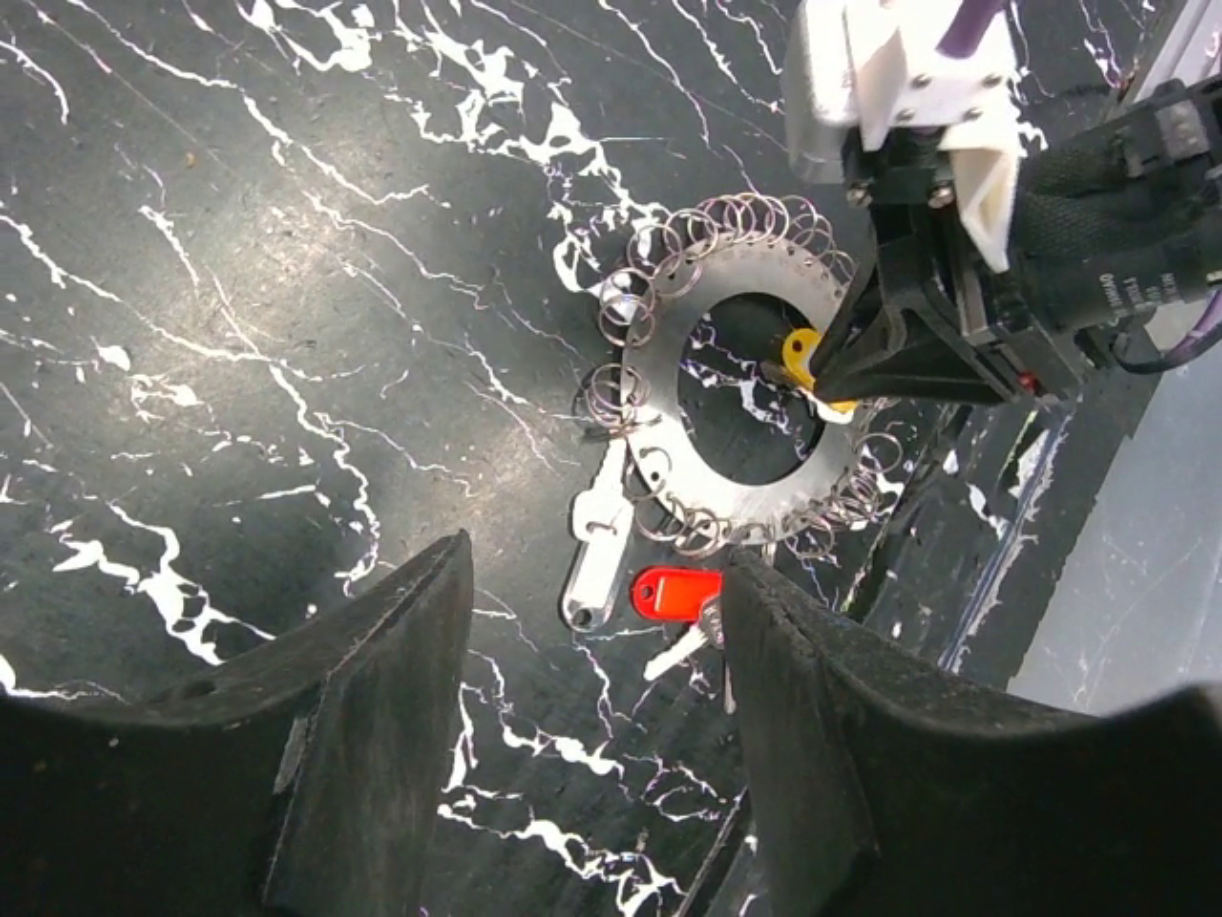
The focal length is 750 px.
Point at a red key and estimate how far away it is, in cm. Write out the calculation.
Pixel: (669, 593)
Edges: (673, 622), (677, 568)
Size in the image = √((677 − 673)² + (622 − 568)²) = 54 px
Actual size ≈ 2.3 cm
Distance from the camera = focal length × actual size / size in the image = 750 × 2.3 / 54 = 31.9 cm
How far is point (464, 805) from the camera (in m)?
0.282
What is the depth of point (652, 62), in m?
0.317
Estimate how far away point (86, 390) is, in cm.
22.8
